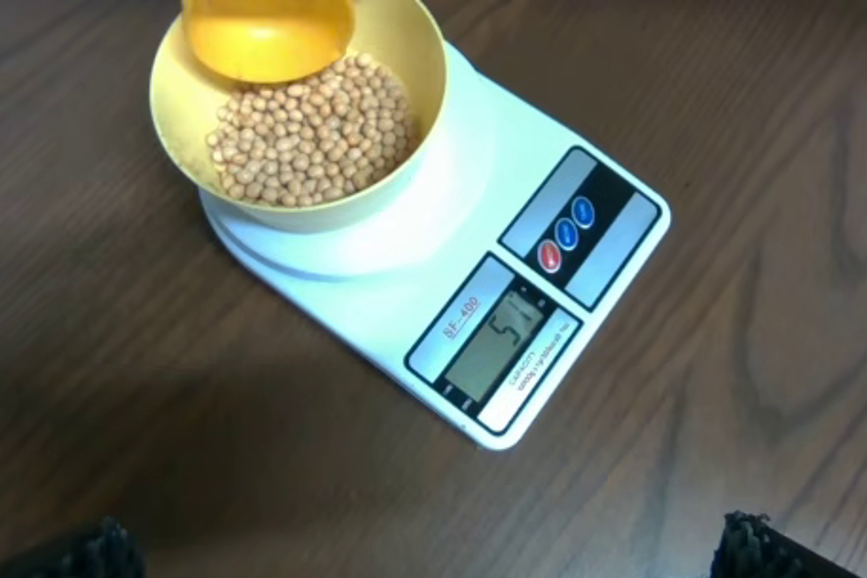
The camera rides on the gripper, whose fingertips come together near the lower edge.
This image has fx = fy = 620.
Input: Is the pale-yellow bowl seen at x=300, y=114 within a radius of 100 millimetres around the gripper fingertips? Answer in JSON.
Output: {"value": false}
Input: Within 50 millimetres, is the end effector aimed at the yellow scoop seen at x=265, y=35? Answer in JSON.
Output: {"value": false}
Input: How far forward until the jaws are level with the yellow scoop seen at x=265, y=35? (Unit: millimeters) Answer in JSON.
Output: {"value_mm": 218}
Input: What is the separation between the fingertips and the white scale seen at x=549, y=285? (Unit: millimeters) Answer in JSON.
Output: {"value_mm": 208}
